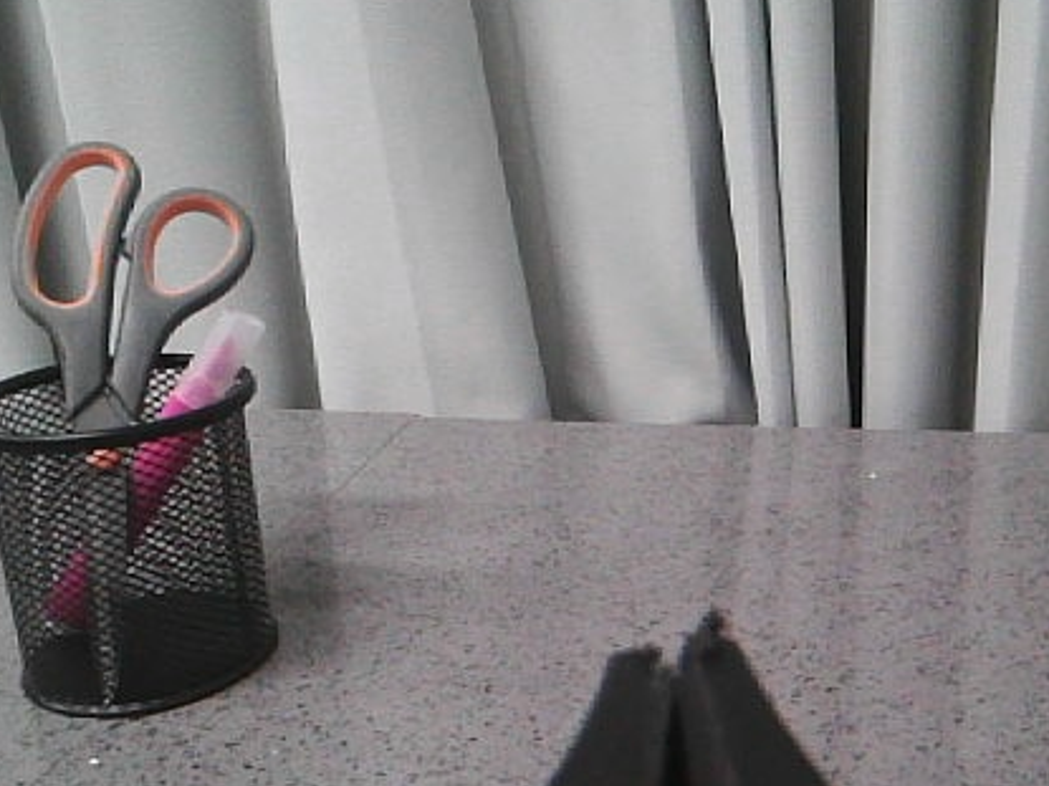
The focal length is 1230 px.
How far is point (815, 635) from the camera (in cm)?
43.9
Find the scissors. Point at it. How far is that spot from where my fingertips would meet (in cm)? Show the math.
Where the fingertips would meet: at (686, 737), depth ≈ 11.7 cm
Scissors: at (104, 382), depth ≈ 44.0 cm
Forward = object depth − fingertip depth = 44.0 − 11.7 = 32.3 cm
Right of the fingertips ≈ -20.4 cm
Down from the fingertips ≈ -3.8 cm
Straight-line distance = √(forward² + right² + down²) = √(32.3² + (-20.4)² + (-3.8)²) = 38.4 cm
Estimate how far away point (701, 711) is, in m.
0.096
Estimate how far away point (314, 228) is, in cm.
66.6
